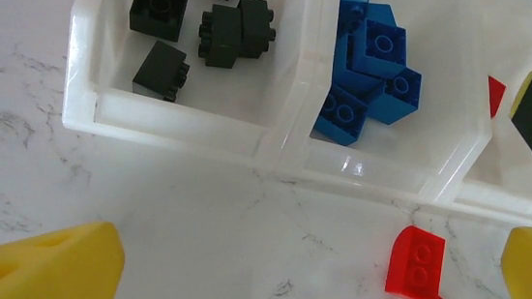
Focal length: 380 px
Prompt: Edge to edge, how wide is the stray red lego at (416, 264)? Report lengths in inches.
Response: Roughly 1.4 in.

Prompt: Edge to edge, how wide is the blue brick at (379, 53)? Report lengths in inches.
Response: Roughly 1.4 in.

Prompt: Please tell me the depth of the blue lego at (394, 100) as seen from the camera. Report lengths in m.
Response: Its depth is about 0.277 m.

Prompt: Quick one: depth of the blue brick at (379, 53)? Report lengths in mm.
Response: Approximately 257 mm.

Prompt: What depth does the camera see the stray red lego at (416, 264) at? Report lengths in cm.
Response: 26.7 cm.

